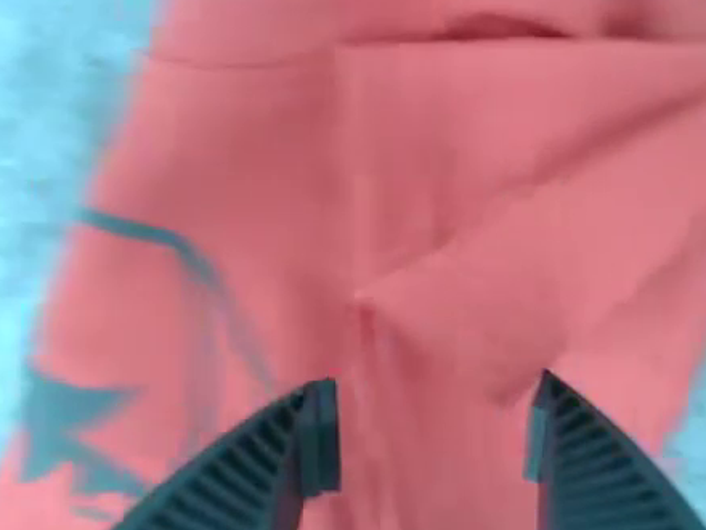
Q: Which is further off, point (x=202, y=505) or point (x=194, y=166)?
A: point (x=194, y=166)
Q: Tell me the distance from the viewpoint to point (x=612, y=246). Report lengths in inches.
A: 5.3
Q: What's the distance to point (x=255, y=129) from the camera position (inches)?
A: 5.6
